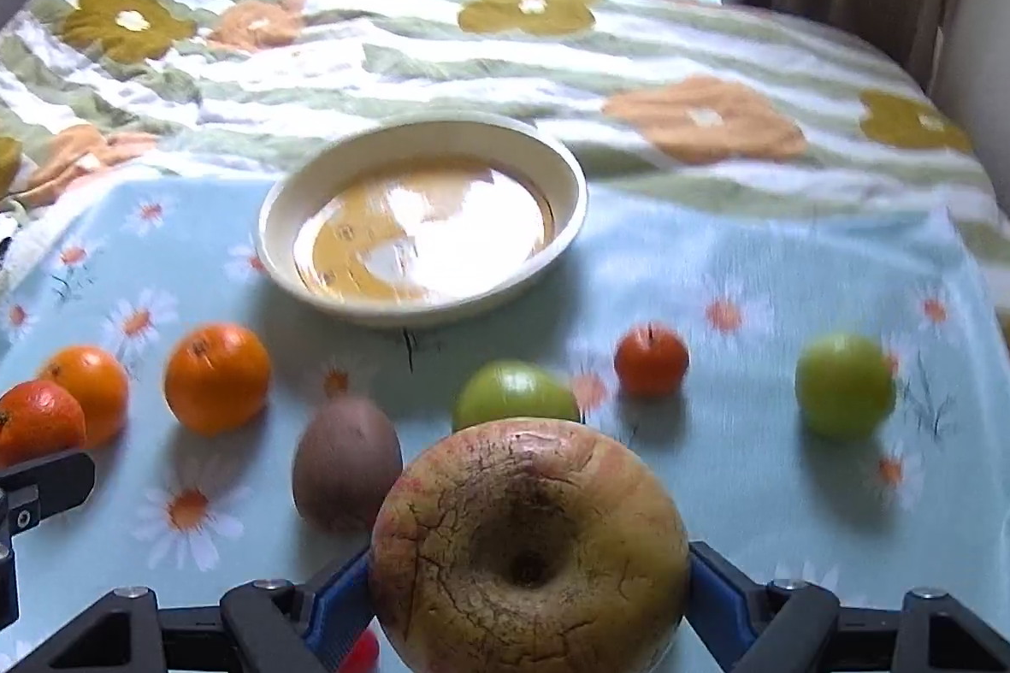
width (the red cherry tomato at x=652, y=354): 3.6 centimeters
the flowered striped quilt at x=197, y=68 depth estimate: 98.6 centimeters
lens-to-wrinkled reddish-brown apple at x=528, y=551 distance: 11.4 centimeters
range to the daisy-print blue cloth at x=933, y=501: 27.1 centimeters
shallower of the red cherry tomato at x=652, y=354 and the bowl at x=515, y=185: the red cherry tomato
